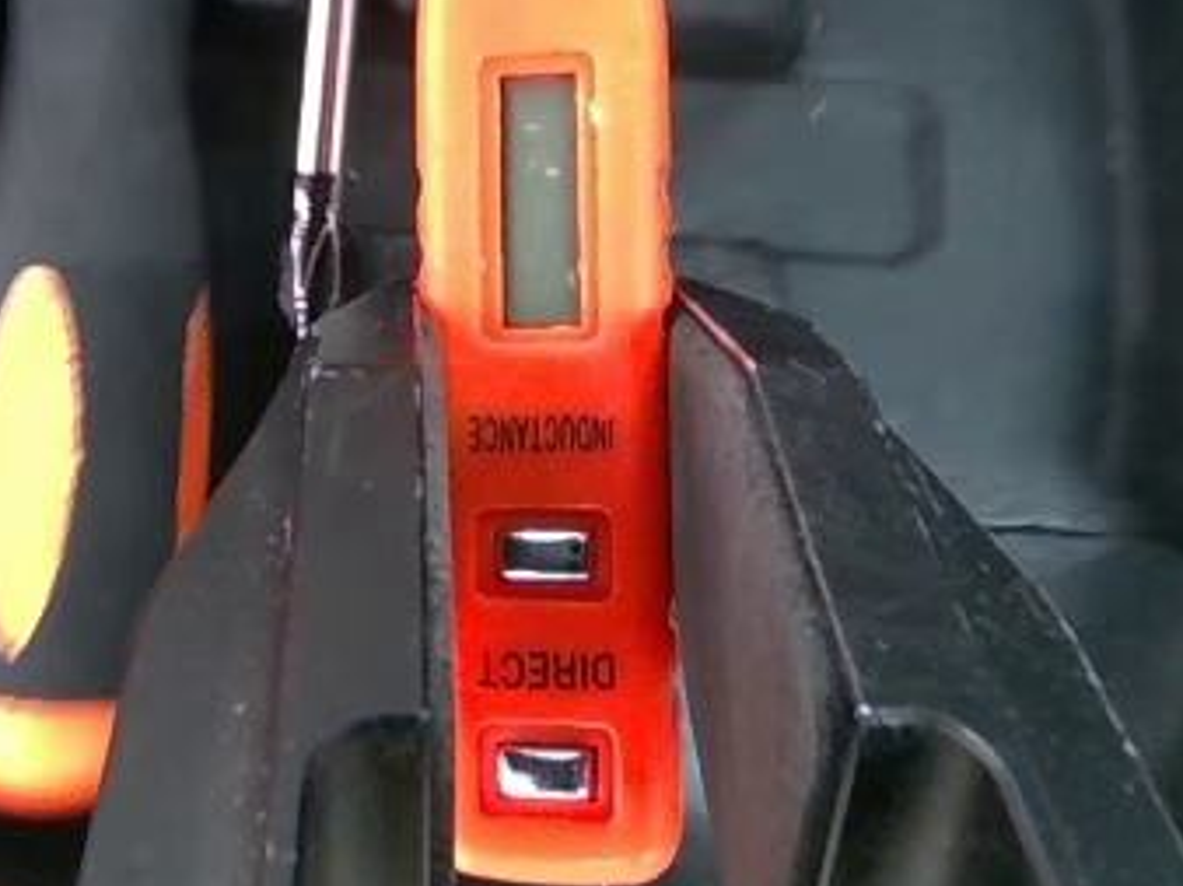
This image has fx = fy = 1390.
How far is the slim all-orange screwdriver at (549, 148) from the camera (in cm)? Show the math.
Actual size ≈ 1.6 cm
Edge pixels: (419, 151), (667, 147)
Size in pixels = √((667 - 419)² + (151 - 147)²) = 248 px
Distance from the camera = focal length × actual size / size in pixels = 1390 × 1.6 / 248 = 9.0 cm
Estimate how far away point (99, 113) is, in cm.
12.1
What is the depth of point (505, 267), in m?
0.091
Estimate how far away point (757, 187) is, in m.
0.140
